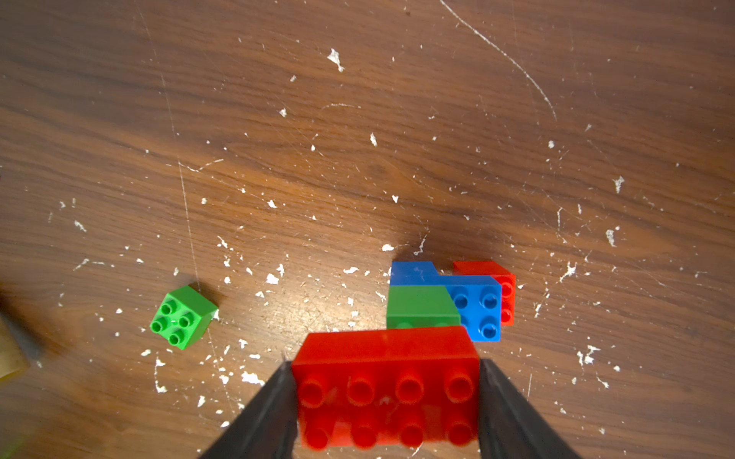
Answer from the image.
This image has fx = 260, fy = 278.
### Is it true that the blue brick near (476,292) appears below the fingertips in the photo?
No.

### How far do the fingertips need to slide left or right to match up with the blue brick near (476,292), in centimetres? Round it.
Right: 5 cm.

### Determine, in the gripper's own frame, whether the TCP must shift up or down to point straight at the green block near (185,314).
Down.

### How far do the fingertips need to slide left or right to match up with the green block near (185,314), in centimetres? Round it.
Left: 15 cm.

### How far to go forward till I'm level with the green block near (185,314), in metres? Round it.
0.09 m.

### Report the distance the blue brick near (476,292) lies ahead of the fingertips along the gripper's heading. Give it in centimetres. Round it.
5 cm.

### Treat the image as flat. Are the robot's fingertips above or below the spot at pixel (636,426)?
Above.

